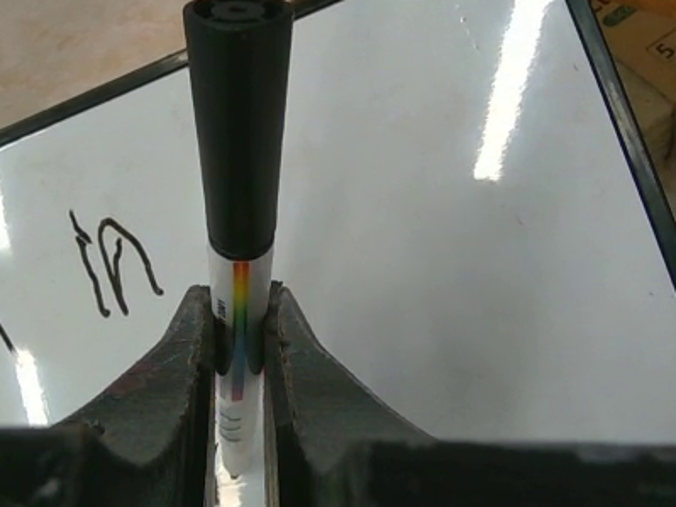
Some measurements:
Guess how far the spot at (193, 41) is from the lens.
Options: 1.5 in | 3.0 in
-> 3.0 in
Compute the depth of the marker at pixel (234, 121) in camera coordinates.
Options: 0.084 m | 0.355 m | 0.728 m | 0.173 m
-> 0.084 m
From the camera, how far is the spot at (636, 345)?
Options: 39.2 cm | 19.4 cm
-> 19.4 cm
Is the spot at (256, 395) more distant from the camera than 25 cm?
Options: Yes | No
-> No
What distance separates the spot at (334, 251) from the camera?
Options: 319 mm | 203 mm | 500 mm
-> 203 mm
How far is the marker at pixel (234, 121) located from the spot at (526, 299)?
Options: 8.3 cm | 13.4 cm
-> 13.4 cm
